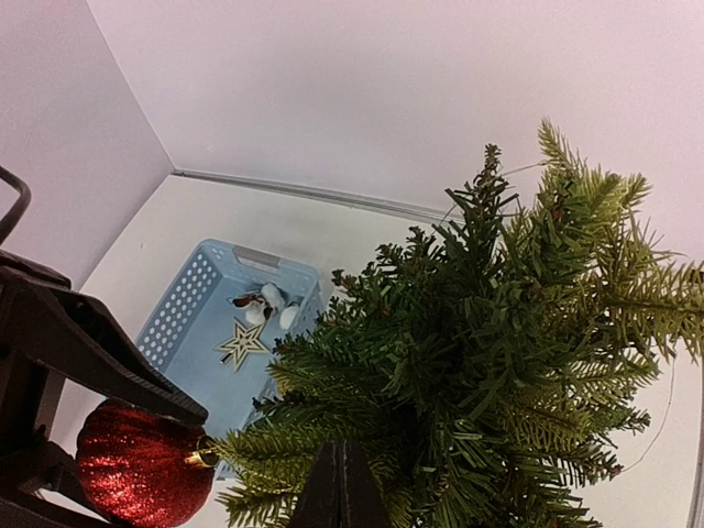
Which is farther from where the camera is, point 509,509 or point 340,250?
point 340,250

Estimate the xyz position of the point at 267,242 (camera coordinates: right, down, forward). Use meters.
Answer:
(-0.131, -0.038, 0.641)

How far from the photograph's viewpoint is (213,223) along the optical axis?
0.693m

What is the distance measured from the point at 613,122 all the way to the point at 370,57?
1.082 ft

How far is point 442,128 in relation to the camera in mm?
500

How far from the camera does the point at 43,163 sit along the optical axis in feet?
1.745

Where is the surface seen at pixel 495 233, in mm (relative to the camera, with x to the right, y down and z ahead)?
(61, -12, 144)

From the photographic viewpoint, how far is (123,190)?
0.736 meters

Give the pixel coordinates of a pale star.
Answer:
(243, 343)

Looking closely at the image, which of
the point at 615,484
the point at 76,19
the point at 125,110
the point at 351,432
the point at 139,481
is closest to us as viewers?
the point at 139,481

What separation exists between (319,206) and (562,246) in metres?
0.595

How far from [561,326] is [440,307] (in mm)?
45

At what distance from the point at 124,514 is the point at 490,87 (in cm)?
51.8

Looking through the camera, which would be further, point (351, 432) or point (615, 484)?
point (615, 484)

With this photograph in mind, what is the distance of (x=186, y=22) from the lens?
0.490 m

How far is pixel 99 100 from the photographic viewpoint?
0.608 meters

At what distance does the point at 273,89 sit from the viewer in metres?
0.556

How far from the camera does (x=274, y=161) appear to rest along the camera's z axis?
700 millimetres
